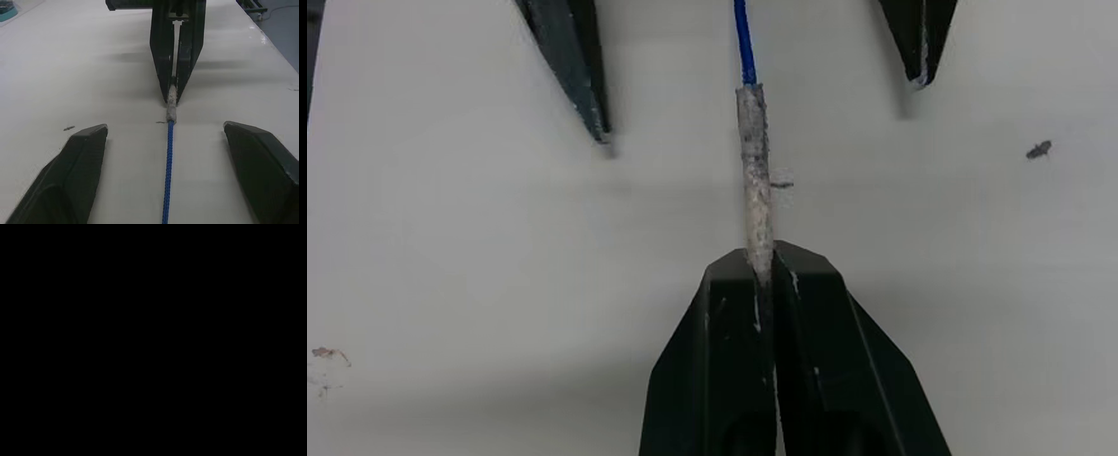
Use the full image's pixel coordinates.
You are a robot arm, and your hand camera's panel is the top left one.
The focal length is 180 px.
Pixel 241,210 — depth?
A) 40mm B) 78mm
B
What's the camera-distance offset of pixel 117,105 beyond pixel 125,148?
26mm.
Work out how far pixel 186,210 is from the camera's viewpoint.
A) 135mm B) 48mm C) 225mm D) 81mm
D
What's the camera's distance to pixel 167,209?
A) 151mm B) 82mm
B
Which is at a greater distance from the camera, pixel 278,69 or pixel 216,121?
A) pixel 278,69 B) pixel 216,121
A
